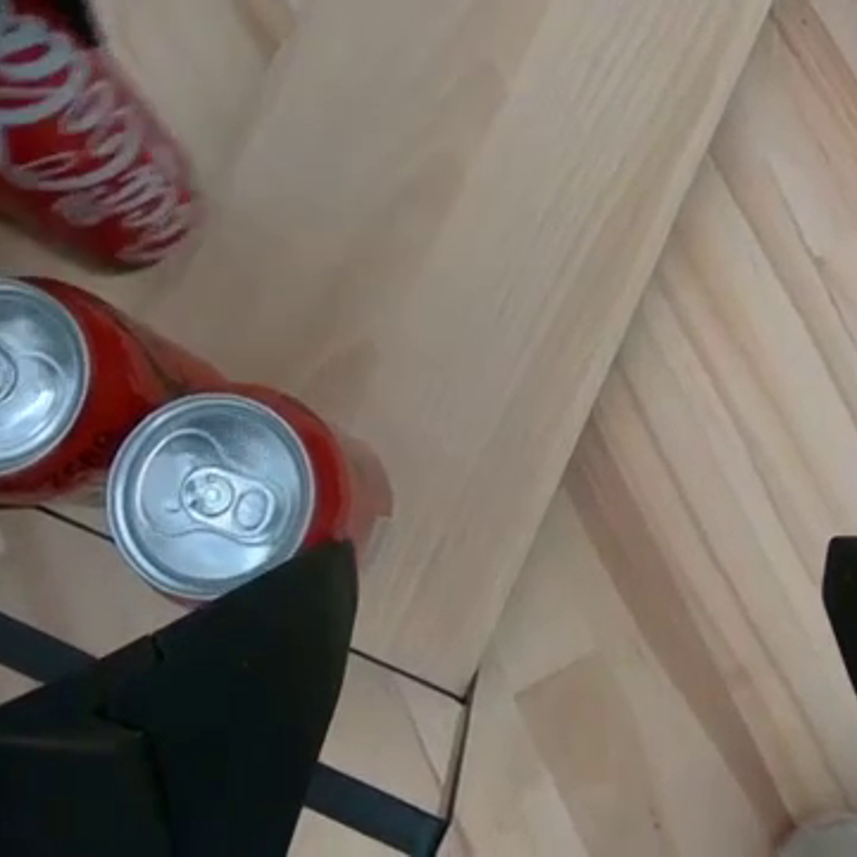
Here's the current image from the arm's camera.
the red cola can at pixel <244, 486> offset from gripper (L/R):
8.6 cm to the left.
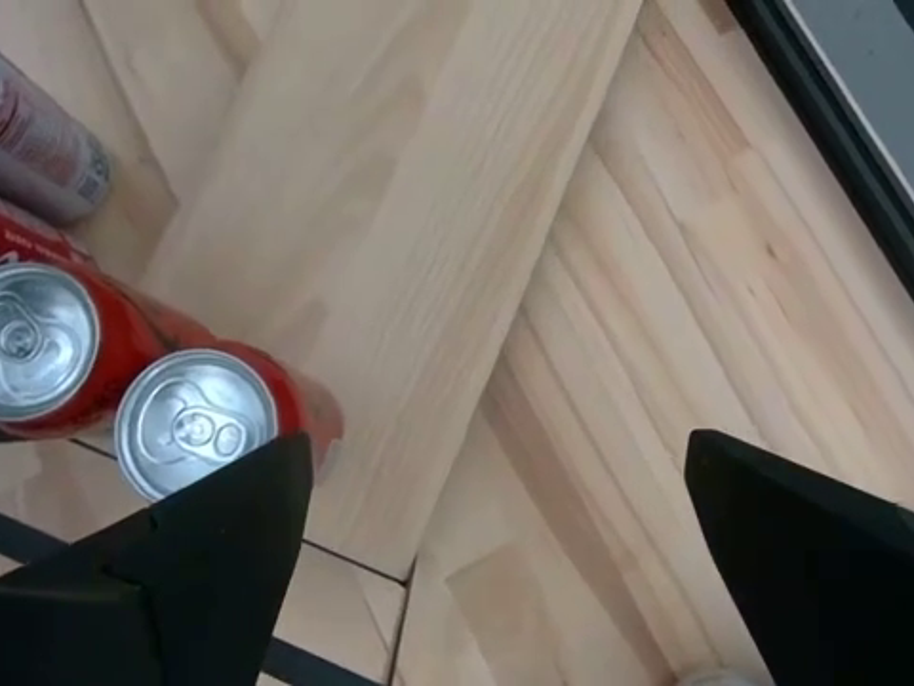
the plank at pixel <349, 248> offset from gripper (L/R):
6.7 cm to the left.
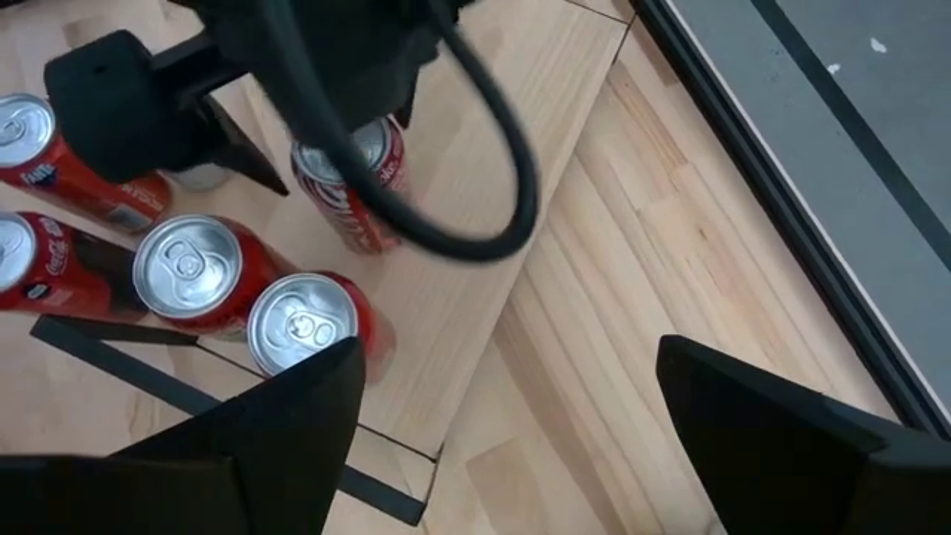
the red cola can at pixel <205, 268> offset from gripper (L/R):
14.7 cm to the left.
